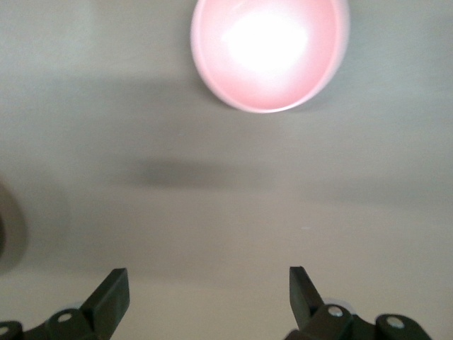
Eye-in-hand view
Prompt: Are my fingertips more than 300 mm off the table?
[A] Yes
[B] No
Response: B

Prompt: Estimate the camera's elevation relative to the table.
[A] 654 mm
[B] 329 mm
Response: B

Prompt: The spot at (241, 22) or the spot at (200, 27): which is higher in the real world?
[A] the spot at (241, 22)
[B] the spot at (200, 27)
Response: B

